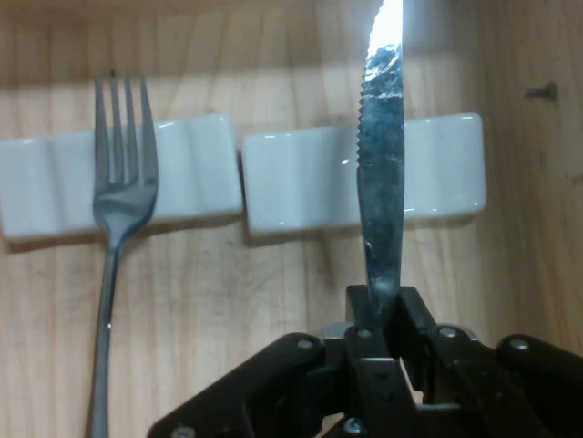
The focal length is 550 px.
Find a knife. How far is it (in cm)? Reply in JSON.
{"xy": [381, 130], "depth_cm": 17.3}
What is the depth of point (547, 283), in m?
0.243
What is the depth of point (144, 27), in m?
0.273
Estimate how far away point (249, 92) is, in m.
0.269
